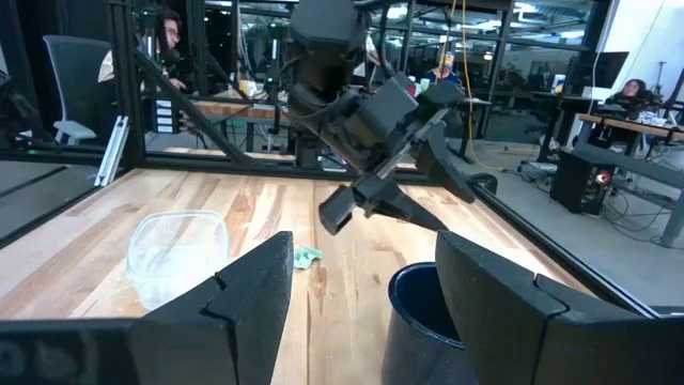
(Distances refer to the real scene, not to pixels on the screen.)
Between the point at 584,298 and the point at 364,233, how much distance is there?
0.467 m

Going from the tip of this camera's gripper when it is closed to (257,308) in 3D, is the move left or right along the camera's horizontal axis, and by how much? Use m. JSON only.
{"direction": "left", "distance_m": 0.027}

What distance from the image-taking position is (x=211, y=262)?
414 millimetres

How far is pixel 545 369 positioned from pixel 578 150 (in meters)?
3.838

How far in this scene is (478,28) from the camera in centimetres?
405.8

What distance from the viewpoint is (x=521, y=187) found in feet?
11.798

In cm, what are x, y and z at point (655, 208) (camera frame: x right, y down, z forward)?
(284.8, 15.8, 308.9)

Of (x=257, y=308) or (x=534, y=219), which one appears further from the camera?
(x=534, y=219)

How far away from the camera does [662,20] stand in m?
3.459

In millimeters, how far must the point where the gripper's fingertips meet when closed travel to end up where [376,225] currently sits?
458

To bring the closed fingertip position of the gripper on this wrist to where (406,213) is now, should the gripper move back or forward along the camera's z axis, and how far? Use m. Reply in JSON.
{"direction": "forward", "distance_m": 0.214}

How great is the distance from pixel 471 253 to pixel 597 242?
308.7cm

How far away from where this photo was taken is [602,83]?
134.99 inches

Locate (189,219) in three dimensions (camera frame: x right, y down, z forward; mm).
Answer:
(-219, 43, 506)

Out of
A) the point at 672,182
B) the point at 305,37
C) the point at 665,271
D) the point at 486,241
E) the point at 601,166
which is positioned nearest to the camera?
the point at 305,37

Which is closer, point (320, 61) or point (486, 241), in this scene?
point (320, 61)

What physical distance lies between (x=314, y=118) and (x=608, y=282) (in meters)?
0.416

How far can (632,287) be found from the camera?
1989 mm

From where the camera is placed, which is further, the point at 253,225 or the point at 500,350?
the point at 253,225

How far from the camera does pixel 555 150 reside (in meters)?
3.775

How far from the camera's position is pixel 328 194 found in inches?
26.54

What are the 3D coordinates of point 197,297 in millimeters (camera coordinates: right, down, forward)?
(-26, 20, 64)

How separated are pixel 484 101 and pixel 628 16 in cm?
165.5

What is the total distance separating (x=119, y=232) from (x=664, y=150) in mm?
4048

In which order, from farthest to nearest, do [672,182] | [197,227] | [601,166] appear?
[601,166]
[672,182]
[197,227]

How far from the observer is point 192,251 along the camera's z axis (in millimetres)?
433

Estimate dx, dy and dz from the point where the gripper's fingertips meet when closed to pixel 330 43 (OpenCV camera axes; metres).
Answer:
(-0.018, -0.138, 0.171)
